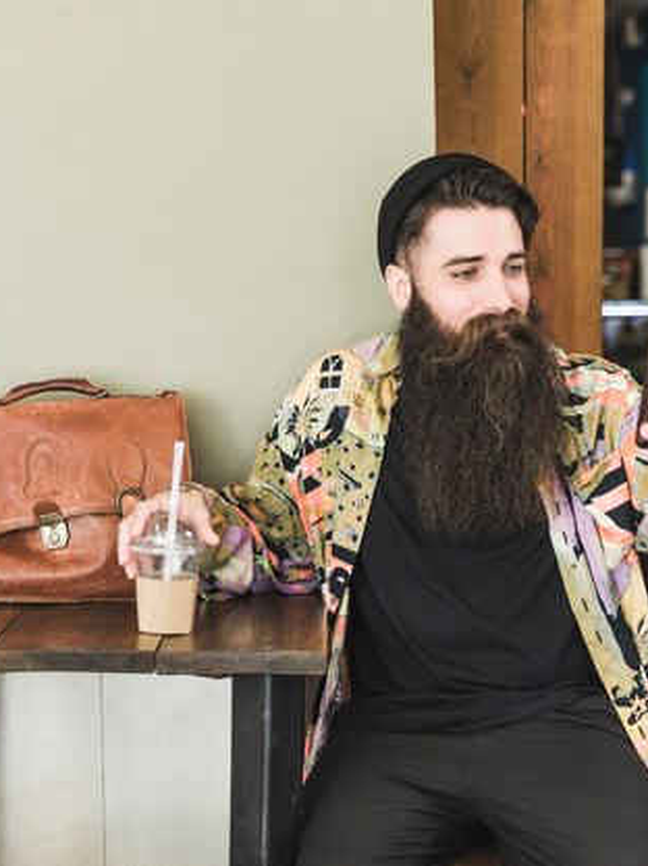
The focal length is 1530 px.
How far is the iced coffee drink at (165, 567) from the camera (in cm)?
202.9
